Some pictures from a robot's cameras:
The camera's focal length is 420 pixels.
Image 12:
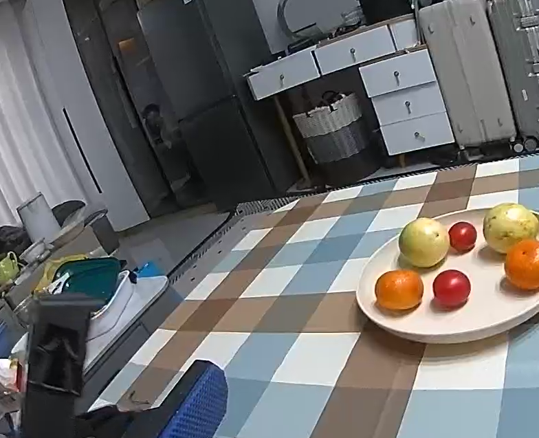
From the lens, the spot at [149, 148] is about 2.718 m away.
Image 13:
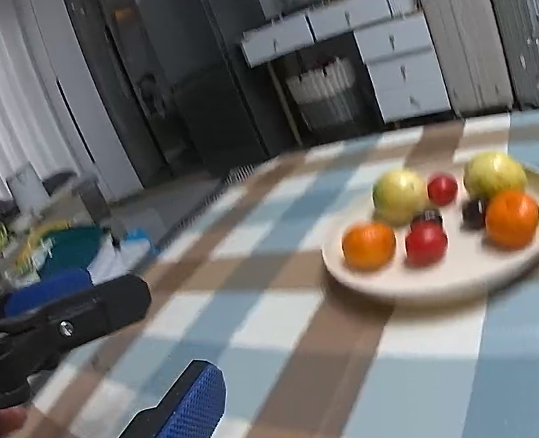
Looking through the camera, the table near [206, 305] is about 0.359 m away.
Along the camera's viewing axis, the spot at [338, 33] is 1.745 m out.
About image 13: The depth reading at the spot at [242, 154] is 2.323 m.
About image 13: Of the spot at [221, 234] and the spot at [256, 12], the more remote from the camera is the spot at [256, 12].
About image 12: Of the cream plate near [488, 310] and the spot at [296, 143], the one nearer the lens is the cream plate near [488, 310].
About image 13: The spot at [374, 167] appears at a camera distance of 0.470 m.
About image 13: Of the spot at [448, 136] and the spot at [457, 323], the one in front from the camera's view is the spot at [457, 323].
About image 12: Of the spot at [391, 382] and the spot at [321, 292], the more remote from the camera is the spot at [321, 292].
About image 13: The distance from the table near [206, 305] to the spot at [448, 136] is 0.340 m.
